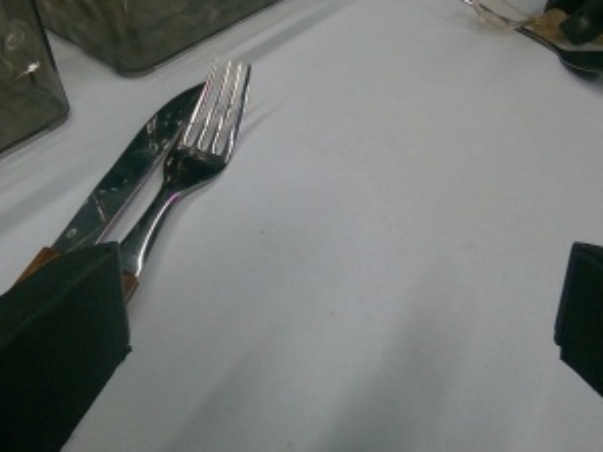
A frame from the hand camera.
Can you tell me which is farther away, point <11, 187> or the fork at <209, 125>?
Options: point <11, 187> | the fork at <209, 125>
the fork at <209, 125>
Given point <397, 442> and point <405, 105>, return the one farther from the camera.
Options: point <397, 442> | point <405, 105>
point <405, 105>
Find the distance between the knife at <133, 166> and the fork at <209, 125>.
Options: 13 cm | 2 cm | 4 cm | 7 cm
4 cm
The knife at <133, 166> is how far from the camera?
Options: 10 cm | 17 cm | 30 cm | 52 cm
17 cm
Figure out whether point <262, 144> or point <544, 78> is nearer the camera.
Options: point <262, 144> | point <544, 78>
point <262, 144>
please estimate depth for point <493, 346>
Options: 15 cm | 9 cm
15 cm
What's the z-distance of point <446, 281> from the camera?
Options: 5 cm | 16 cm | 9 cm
16 cm
